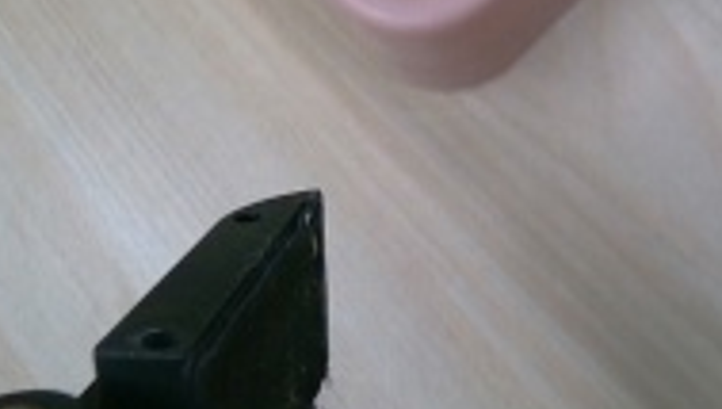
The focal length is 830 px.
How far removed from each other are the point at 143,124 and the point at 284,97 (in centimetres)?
3.3

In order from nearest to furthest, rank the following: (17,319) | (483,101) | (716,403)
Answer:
(716,403) → (483,101) → (17,319)

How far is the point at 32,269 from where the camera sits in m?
0.200

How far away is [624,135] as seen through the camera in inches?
6.56

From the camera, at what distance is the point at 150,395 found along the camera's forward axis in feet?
0.228

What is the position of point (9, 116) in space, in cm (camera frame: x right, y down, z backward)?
(-7.9, -2.0, -20.7)

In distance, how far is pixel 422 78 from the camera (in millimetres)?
172

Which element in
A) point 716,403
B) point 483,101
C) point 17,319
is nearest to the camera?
point 716,403

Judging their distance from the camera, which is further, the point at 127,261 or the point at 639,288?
the point at 127,261

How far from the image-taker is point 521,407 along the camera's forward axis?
0.166 metres

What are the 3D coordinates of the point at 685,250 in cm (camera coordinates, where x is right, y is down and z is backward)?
(6.6, 0.9, -16.0)

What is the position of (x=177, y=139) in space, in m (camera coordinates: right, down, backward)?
(-0.039, -0.015, -0.195)

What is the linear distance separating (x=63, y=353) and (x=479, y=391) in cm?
9.2

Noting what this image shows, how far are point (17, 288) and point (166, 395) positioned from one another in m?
0.145

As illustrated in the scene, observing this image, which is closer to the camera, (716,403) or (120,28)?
(716,403)

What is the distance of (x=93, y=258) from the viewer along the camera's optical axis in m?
0.197

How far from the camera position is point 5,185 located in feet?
0.673

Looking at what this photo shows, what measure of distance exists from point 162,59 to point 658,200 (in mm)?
115

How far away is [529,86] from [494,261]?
0.038 m

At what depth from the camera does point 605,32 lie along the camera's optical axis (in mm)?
170

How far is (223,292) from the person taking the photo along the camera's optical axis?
7.7cm

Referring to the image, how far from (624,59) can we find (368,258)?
6.9 centimetres
